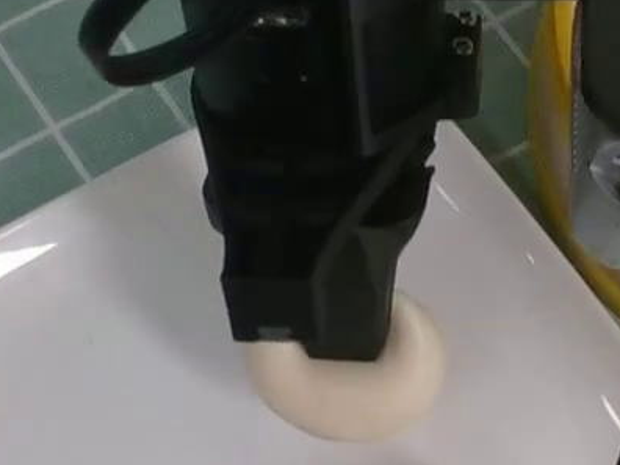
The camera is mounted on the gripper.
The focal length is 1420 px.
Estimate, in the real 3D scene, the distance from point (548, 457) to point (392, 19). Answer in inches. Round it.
8 in

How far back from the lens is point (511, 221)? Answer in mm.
477 mm

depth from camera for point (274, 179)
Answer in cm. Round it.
33 cm

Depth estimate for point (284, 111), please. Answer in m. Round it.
0.32 m

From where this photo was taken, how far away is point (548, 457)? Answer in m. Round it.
0.45 m

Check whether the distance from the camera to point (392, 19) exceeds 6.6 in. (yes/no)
yes

